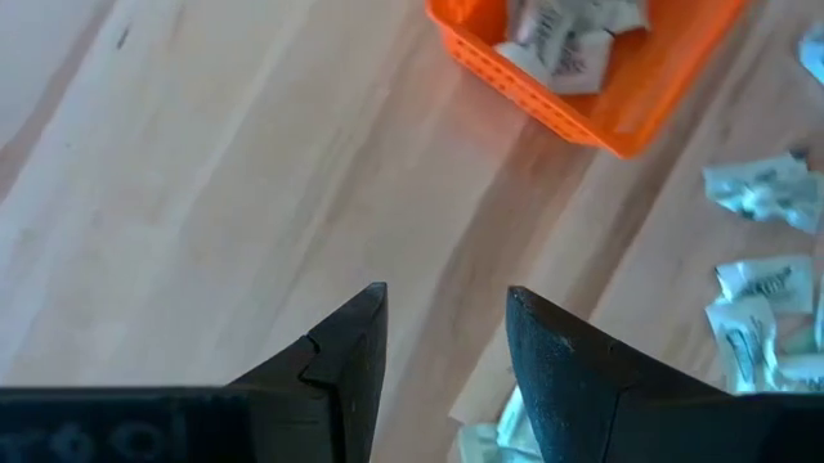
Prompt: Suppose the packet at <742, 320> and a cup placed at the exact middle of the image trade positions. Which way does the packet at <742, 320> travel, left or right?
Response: Left

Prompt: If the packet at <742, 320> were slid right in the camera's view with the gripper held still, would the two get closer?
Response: No

